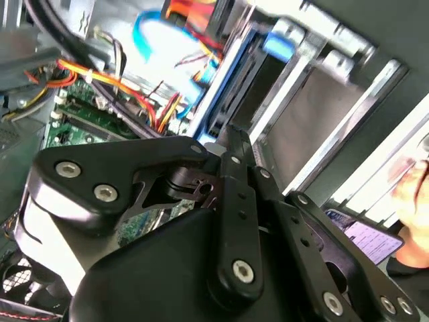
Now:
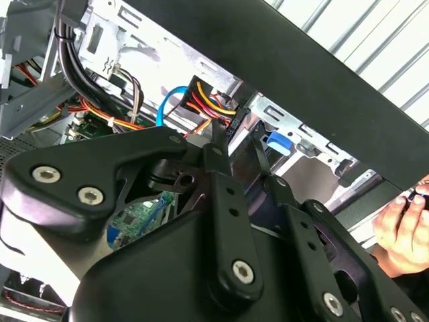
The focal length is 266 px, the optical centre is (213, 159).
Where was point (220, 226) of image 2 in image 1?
on the gripper
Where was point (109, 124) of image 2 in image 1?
[88, 81]
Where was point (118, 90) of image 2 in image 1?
[101, 63]
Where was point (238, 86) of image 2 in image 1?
out of view
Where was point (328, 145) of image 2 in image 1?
[337, 30]
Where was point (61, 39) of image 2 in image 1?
out of view
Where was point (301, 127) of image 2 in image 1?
[302, 8]
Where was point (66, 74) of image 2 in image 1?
[29, 6]
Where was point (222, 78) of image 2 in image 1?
out of view
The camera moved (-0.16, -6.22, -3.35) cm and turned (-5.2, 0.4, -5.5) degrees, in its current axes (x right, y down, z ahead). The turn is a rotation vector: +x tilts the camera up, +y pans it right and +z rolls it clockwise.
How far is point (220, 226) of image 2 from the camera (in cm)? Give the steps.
Same point in image 1: it moves with the camera, so can't triangulate
Estimated depth: about 7.6 cm
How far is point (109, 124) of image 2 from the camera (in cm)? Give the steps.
Same point in image 1: (88, 81)
Lens distortion: small
With the camera's turn undone = (88, 81) rotated by (5.2, -0.4, 5.5) degrees = (91, 41)
Shift in y = 41 - 124 = -83 px
Pixels from centre = 41 - 159 = -118 px
Depth = (focal length * move down - pixels from centre * move ahead) / shift = (266 * (-6.22) - (-118) * (-3.35)) / (-83) = (-1654.52 - 395.3) / (-83) = -2049.82 / (-83) = 24.7 cm
